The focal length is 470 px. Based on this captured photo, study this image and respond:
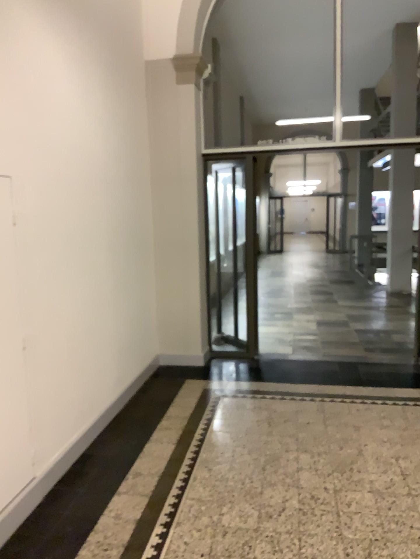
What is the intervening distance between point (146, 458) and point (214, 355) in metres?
2.01

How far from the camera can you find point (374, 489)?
2598mm

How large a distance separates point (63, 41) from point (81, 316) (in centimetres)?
174

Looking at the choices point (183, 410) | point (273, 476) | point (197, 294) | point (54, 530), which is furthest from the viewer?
point (197, 294)

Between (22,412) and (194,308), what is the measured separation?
2.42m

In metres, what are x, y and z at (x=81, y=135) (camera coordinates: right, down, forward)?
(-0.86, -0.93, 3.15)

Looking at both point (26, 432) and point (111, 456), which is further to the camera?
point (111, 456)

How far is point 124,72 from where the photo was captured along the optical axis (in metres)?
4.01

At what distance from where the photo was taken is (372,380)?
4.22m

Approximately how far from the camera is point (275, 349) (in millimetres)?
4883

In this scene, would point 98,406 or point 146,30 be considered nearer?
point 98,406

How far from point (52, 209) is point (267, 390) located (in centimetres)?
236

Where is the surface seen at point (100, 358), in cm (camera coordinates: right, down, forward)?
(-81, 63, 349)

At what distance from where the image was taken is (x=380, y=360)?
464 cm

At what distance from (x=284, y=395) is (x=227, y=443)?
0.95 metres

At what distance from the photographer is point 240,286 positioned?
16.3ft

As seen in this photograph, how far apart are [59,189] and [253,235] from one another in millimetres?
2457

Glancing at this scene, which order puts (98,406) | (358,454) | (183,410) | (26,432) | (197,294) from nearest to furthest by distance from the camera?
(26,432)
(358,454)
(98,406)
(183,410)
(197,294)

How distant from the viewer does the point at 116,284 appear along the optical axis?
12.6 feet

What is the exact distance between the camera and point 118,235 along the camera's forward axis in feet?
12.8

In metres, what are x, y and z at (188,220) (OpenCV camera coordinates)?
(-0.20, -0.52, 4.59)

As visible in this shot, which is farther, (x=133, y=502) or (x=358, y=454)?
(x=358, y=454)

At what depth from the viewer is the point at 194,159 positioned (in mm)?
4516
